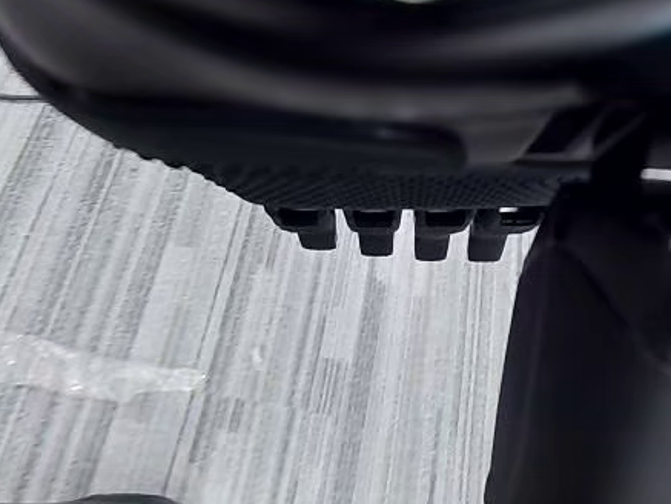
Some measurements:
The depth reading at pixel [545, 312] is 51 mm.
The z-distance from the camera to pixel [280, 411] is 607 mm.
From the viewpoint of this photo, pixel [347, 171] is 63 mm away.
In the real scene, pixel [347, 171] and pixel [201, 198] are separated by 650 mm, point to point.
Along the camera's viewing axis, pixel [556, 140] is 51 mm out.
